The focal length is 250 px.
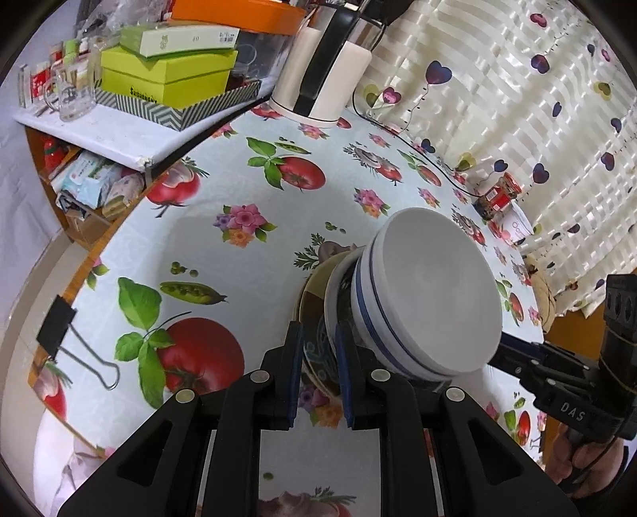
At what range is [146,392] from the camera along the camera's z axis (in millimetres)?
127

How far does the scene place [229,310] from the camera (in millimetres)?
184

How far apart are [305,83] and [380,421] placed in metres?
0.381

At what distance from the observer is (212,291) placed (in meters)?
0.187

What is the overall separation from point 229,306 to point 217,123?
317mm

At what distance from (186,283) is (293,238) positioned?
0.373ft

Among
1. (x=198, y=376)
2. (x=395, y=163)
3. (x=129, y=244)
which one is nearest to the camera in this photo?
(x=198, y=376)

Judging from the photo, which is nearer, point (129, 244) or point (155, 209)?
point (129, 244)

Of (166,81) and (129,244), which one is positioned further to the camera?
(166,81)

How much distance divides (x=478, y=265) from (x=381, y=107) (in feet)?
1.830

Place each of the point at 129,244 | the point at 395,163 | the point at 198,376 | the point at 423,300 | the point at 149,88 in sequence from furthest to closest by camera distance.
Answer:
the point at 395,163 → the point at 149,88 → the point at 129,244 → the point at 198,376 → the point at 423,300

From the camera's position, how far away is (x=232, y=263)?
20.6cm

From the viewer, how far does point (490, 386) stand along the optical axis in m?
0.247

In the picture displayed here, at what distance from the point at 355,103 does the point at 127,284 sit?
0.610 metres

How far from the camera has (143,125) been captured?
24.9 centimetres

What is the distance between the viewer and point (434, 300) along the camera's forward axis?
121 mm

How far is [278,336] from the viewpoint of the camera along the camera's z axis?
19.0cm

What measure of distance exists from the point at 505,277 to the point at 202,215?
55.9 cm

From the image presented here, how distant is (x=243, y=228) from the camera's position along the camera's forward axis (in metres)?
0.228

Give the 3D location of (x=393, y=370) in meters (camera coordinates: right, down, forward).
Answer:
(0.041, 0.055, 0.118)

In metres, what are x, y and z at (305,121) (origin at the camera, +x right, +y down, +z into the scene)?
(-0.020, -0.259, 0.382)

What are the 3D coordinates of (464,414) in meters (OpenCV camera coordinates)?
(0.045, 0.045, 0.055)

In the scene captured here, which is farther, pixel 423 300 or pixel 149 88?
pixel 149 88
